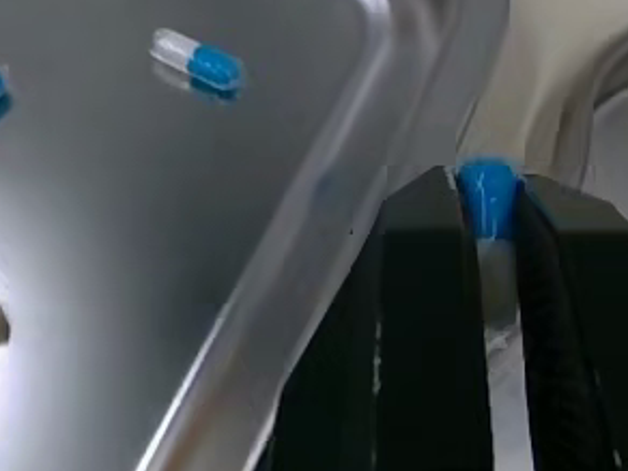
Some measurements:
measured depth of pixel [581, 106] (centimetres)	17.7
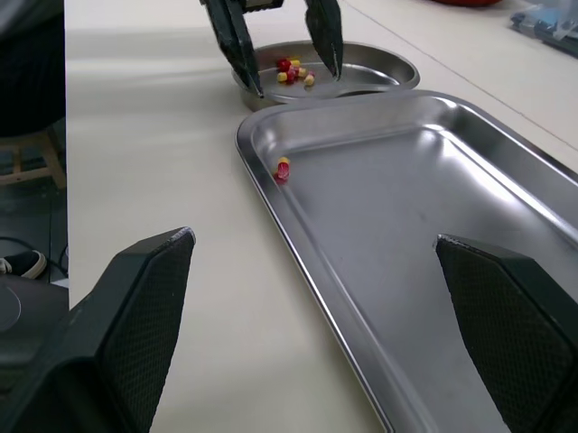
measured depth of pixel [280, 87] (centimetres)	33.7
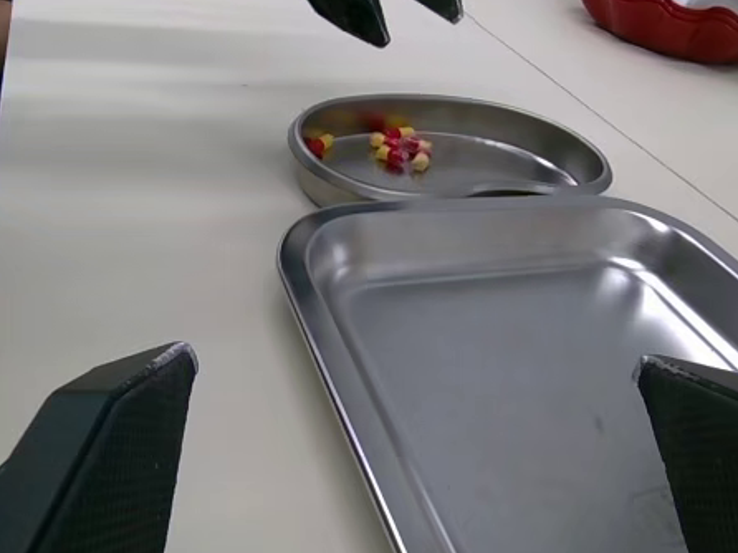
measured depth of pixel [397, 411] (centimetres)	21.3
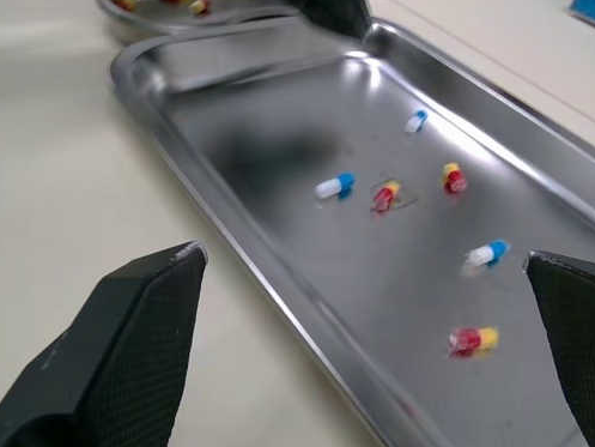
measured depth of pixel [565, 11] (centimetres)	49.2
